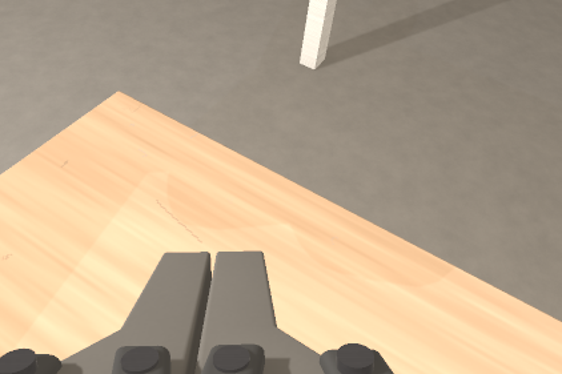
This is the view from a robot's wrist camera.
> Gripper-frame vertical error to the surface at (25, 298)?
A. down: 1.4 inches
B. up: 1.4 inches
A. down: 1.4 inches
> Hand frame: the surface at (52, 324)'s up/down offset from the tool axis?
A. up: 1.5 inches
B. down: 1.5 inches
B. down: 1.5 inches
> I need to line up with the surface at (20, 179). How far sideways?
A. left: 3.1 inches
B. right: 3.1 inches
A. left: 3.1 inches
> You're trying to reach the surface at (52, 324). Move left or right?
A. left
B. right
A. left
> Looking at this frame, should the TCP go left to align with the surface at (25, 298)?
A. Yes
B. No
A. Yes
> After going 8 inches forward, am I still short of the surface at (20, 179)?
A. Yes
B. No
B. No
